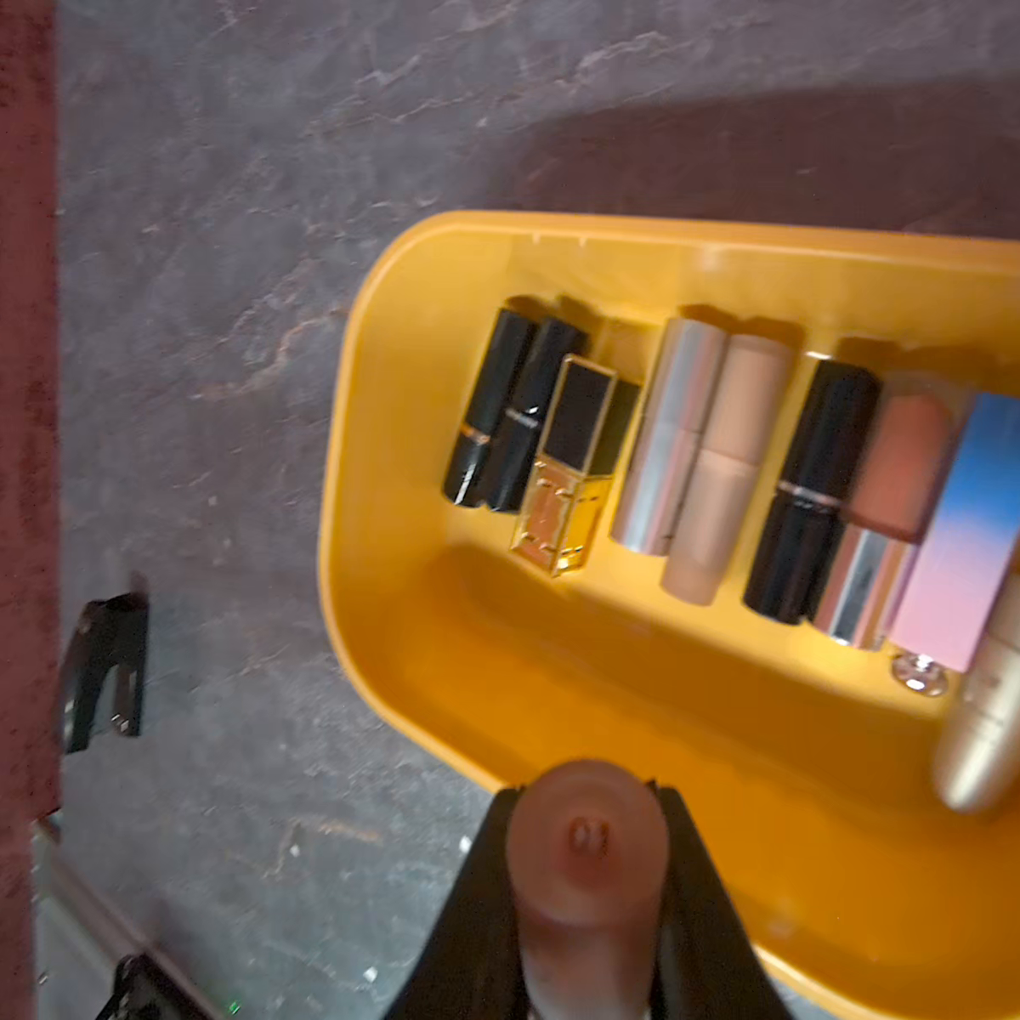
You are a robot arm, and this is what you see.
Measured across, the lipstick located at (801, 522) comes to 0.019 metres.
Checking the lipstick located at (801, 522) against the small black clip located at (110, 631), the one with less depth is the lipstick.
